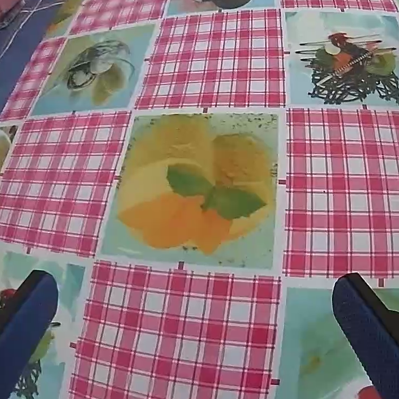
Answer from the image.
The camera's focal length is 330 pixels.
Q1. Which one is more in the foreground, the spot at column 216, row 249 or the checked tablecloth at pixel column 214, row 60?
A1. That's the spot at column 216, row 249.

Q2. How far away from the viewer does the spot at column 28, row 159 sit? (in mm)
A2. It's 273 mm away.

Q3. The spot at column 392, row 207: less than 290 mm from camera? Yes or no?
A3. yes

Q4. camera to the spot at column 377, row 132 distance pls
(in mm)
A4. The camera is 213 mm from the spot at column 377, row 132.

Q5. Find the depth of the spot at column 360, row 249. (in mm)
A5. About 185 mm.

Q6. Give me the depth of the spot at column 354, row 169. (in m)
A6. Estimated at 0.21 m.

